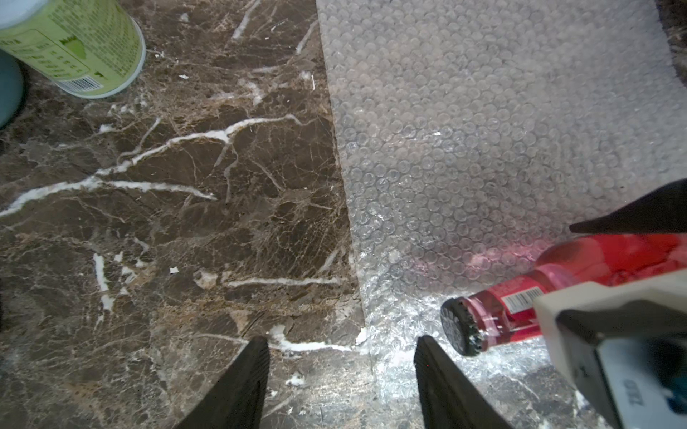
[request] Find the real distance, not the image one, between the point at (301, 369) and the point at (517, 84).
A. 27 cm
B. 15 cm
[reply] A.
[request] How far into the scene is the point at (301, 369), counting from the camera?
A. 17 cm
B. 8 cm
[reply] A.
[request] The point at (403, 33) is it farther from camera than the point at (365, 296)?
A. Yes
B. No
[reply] A.
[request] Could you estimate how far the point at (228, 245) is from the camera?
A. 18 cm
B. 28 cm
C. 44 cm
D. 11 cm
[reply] A.
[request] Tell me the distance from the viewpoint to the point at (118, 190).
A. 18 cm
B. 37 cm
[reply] A.
